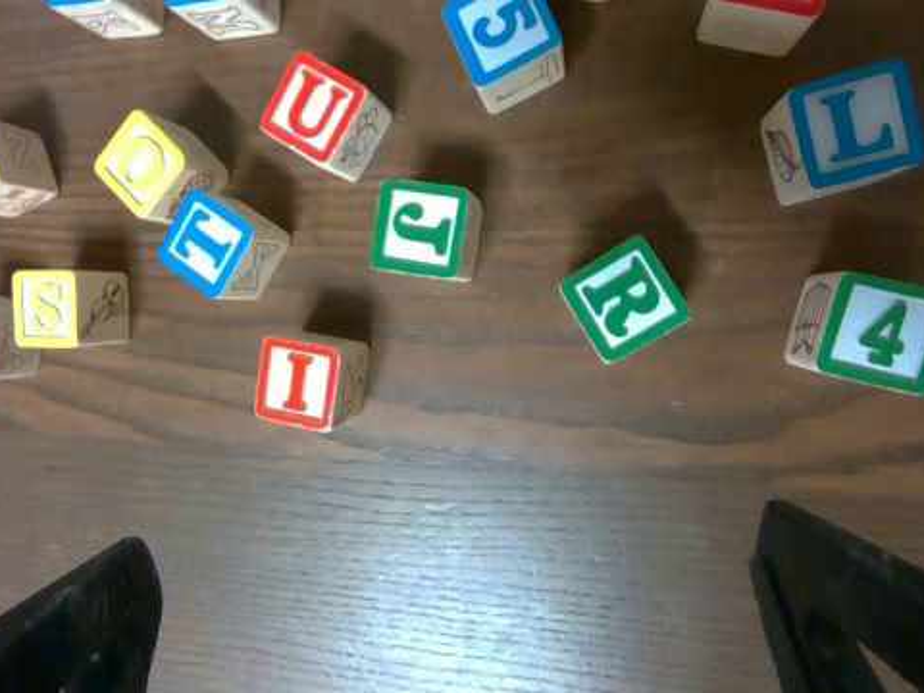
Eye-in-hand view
In its own camera frame, must the tool tip rise or drop to point straight at the block located at column 328, row 118? Reply in plain English.
Up from the camera's view.

How far apart sideways are the gripper tips and the yellow-topped cube located at column 70, row 305, and in what direction? Reply in plain English.
About 5.6in to the left, I think.

how far do I still have to push forward to be even with the wooden cube located at column 871, row 324
Reply in plain English.
3.6in along the approach axis.

Does reaching the wooden cube located at column 871, row 324 mean moving the hand left or right? Reply in plain English.
Right, judging by the image.

Suppose you drive the end effector forward by 10in. Would you still come up short of the yellow-topped cube located at column 70, row 305?
no

How far left or right of the fingertips is the block located at column 328, row 118? Reply in plain English.
1.4in to the left to line up with the block located at column 328, row 118.

How far must you still advance to be level with the block located at column 328, row 118? Reply in plain English.
Roughly 5.9in.

